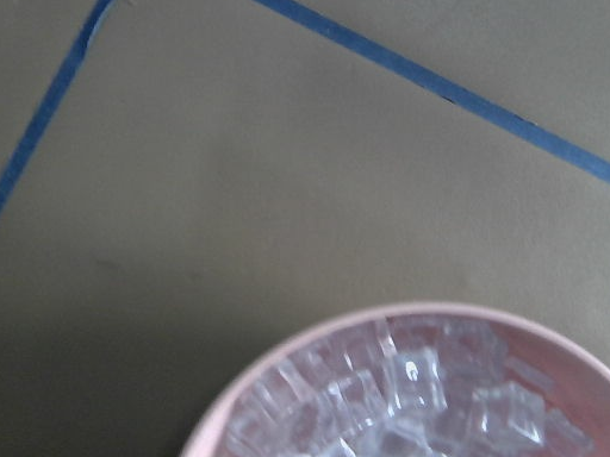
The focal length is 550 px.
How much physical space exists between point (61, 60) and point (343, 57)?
0.511 ft

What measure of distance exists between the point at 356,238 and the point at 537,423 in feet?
0.408

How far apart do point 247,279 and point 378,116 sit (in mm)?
116

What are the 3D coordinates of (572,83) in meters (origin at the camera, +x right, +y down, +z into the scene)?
(0.148, -0.080, 0.304)

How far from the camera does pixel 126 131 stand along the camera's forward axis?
11.87 inches

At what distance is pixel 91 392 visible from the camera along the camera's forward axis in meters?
0.307

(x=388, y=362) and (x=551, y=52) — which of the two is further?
(x=551, y=52)

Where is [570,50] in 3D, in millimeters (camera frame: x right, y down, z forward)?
(147, -99, 303)

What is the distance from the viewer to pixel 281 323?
30.7 centimetres

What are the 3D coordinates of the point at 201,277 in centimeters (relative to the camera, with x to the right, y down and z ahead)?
(-5.7, 2.7, 30.6)

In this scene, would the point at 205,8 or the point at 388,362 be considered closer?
the point at 388,362

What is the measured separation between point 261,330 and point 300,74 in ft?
0.471

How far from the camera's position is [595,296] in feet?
1.013

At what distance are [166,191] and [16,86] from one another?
0.101 m

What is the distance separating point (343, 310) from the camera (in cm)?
30.7

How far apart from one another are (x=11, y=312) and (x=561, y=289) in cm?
30.5

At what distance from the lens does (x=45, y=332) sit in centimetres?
30.6

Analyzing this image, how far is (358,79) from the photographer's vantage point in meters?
0.302

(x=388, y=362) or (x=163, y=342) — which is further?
(x=163, y=342)

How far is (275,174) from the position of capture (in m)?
0.304

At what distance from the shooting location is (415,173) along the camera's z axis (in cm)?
30.5
